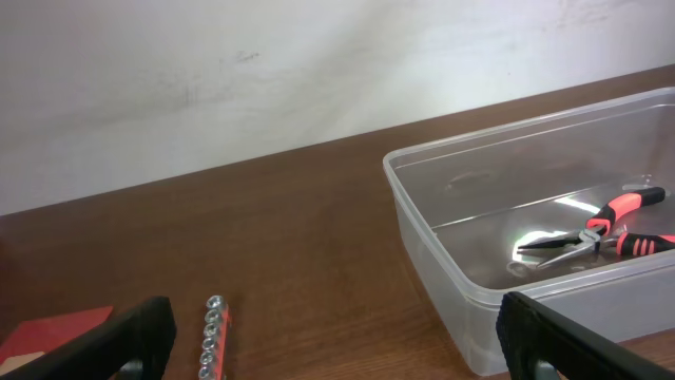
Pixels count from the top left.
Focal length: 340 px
Measured from the camera, the pliers are 12.1 inches away.
Ignoring sideways offset, the container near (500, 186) is ahead of the fingertips along the approach axis by 10.0 inches.
Relative to the end effector, the pliers falls on the right.
Seen from the wrist camera, the container is offset from the fingertips by 6.7 inches to the right.
